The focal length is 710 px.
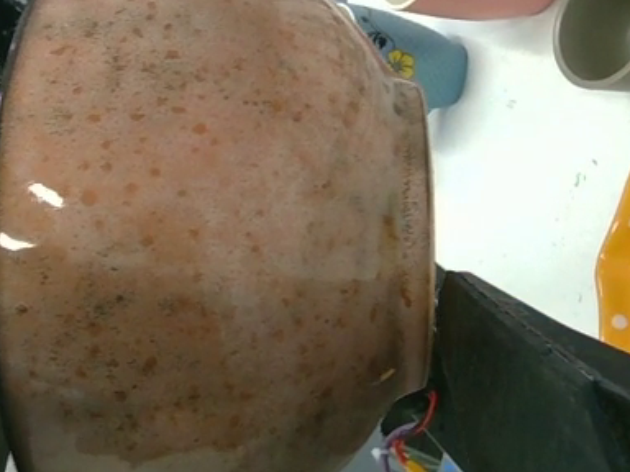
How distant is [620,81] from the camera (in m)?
0.360

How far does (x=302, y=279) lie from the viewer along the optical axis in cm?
10.6

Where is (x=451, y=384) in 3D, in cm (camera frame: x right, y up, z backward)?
(2.6, -2.8, -14.0)

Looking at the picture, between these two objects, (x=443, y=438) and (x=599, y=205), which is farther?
(x=443, y=438)

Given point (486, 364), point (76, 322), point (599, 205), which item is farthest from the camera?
point (599, 205)

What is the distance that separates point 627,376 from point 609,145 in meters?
0.371

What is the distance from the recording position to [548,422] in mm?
98

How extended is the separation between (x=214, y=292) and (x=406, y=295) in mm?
34

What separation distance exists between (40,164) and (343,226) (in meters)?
0.046

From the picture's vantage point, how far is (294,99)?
0.108 metres

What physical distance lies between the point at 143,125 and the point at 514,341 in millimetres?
63

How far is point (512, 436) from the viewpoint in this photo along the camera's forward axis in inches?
4.35

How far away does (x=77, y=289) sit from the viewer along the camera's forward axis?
0.317 feet

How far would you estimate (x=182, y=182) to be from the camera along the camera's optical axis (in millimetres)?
99

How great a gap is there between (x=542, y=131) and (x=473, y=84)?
85 mm

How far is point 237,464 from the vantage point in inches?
4.33

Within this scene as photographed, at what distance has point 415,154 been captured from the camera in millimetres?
122

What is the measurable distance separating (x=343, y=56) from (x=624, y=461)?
0.071m

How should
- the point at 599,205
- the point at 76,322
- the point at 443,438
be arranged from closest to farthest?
1. the point at 76,322
2. the point at 599,205
3. the point at 443,438

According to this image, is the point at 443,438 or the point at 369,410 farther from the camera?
the point at 443,438

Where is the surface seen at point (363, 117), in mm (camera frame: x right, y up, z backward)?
(8, 19, -115)

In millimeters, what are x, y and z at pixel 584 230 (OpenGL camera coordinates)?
(162, 4, -446)

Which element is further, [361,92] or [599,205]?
[599,205]
